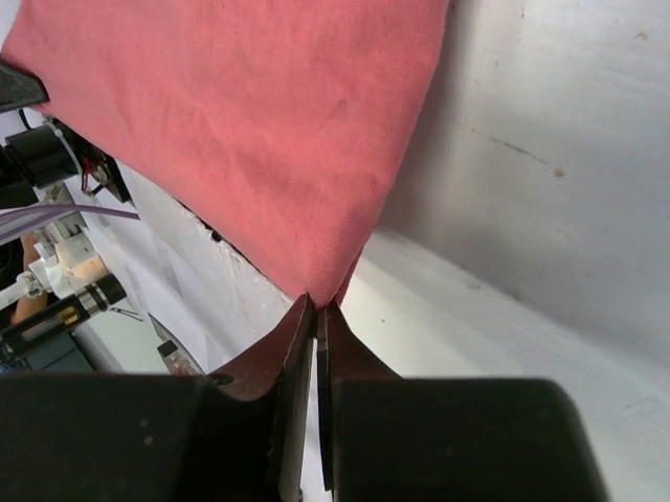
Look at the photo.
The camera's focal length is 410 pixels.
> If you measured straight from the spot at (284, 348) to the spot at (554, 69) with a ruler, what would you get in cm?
9.2 cm
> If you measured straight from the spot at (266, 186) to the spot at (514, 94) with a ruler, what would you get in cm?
9.6 cm
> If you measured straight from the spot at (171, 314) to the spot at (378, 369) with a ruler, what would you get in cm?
69.9 cm
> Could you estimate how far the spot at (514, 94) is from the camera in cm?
10.7 cm
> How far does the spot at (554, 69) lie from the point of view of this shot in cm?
9.8 cm
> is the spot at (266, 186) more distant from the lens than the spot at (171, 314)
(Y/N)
N
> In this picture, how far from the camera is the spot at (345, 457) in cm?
3.1 cm
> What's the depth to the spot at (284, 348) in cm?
9.4 cm
